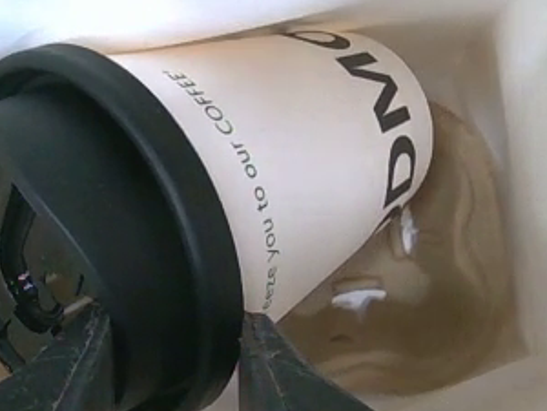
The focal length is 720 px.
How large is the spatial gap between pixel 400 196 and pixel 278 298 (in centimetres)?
6.0

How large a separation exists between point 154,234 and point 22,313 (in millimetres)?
48

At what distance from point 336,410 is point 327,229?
0.279ft

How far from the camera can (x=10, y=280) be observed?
161mm

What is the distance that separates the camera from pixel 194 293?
5.44 inches

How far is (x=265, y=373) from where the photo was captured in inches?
4.12

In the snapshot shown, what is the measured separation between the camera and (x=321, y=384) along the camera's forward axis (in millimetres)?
101

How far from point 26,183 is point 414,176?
0.118m

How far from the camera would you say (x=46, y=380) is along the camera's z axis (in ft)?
0.319

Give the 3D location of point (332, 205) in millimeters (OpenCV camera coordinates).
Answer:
(14, 0, 174)

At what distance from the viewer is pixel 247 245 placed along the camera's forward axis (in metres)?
0.149

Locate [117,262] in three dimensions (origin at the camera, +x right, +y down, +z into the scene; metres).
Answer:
(-0.029, 0.011, 0.131)

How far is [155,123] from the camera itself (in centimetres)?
13.7

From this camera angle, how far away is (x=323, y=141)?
17.2 cm

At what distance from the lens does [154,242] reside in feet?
0.447

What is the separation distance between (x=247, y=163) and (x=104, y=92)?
0.033 metres

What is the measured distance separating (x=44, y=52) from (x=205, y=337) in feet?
0.217

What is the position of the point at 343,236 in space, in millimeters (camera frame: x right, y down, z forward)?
(17, 8, 183)
